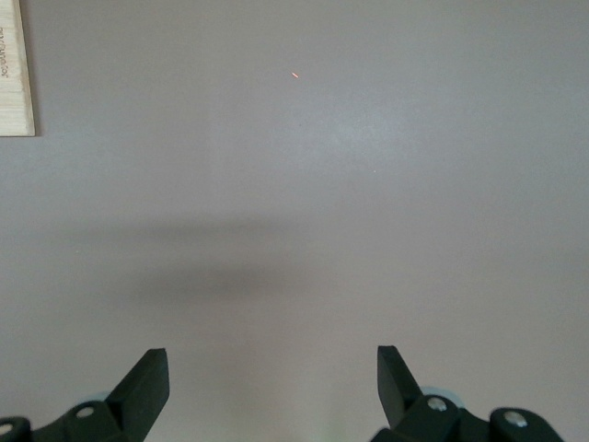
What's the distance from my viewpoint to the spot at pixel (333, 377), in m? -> 0.617 m.
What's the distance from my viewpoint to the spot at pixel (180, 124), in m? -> 0.555 m.
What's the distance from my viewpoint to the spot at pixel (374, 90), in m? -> 0.550 m.
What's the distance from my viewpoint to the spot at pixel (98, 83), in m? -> 0.545 m.
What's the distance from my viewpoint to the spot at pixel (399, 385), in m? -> 0.117 m.
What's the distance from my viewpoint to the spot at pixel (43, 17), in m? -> 0.531 m.
